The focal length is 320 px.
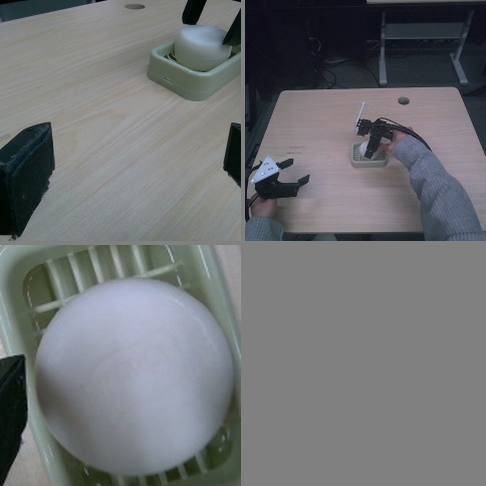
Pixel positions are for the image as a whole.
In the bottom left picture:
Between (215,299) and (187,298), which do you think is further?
(215,299)

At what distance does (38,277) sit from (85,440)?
73 mm

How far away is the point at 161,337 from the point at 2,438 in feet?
0.172

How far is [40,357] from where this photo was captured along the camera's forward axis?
9.0 cm

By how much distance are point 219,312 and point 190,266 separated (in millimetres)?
21

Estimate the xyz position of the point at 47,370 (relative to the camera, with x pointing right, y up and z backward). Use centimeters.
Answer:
(-2.3, -0.2, -9.8)

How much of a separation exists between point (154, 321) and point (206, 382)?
0.080ft

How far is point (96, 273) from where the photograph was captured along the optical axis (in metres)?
0.133

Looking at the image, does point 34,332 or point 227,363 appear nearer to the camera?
point 227,363

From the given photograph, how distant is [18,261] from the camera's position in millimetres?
113

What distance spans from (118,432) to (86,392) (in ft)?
0.053

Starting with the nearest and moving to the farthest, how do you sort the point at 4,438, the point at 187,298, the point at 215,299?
the point at 4,438 < the point at 187,298 < the point at 215,299

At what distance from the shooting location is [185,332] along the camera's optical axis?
0.313 feet

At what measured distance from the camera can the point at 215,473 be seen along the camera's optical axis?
0.131 meters

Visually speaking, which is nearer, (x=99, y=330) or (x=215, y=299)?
(x=99, y=330)

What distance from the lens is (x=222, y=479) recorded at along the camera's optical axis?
0.128 meters

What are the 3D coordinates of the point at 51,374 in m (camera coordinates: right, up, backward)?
(-0.022, -0.003, -0.099)

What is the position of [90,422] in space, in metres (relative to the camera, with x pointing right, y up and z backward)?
(-0.009, -0.018, -0.099)

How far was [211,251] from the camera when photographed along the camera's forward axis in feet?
0.378

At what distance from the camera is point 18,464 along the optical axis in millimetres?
157

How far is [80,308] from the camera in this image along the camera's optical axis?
0.318 feet

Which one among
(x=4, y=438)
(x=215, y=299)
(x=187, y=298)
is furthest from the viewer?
(x=215, y=299)
